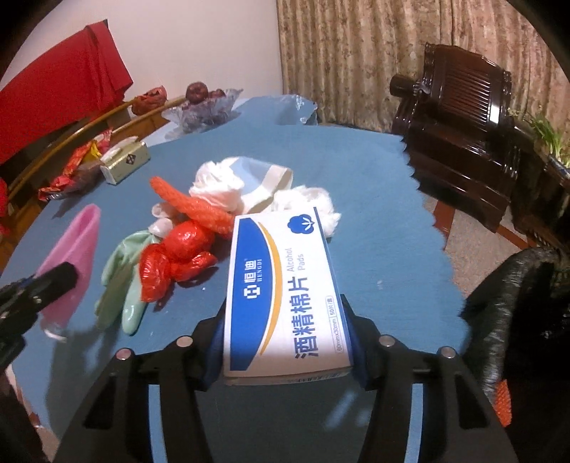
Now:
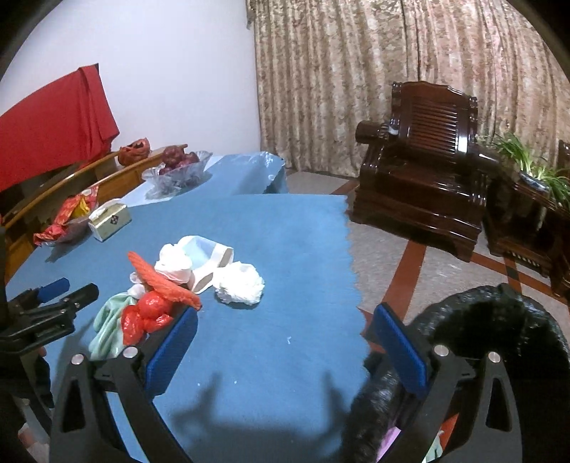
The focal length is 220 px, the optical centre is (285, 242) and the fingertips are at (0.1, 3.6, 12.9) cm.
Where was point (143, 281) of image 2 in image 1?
[171, 211]
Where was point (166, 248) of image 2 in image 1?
[206, 166]
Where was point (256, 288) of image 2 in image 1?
[333, 216]
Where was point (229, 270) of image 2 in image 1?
[295, 193]
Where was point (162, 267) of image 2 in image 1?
[202, 189]
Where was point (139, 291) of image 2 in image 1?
[164, 227]
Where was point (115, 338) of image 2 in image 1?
[130, 291]
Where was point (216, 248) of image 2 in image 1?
[271, 169]
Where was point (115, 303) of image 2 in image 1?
[131, 245]
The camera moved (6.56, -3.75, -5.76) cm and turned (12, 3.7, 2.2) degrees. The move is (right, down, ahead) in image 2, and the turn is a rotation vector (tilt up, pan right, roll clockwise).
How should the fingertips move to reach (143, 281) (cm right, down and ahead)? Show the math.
Match in image 1: (171, 211)
Lens distortion: too large to triangulate
Depth: about 26.6 cm
Right of the camera: about -20.5 cm
Down from the camera: about 5.6 cm
Offset = (right, down, depth) - fingertips = (-20.5, 5.6, 26.6) - (0.1, 3.6, 12.9) = (-20.6, 2.0, 13.7) cm
Between the fingers? no
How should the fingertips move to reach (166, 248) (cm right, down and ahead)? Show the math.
Match in image 1: (206, 166)
Lens distortion: too large to triangulate
Depth: about 26.1 cm
Right of the camera: about -15.8 cm
Down from the camera: about 0.7 cm
Offset = (right, down, depth) - fingertips = (-15.8, 0.7, 26.1) - (0.1, 3.6, 12.9) = (-15.9, -2.9, 13.2) cm
Between the fingers? no
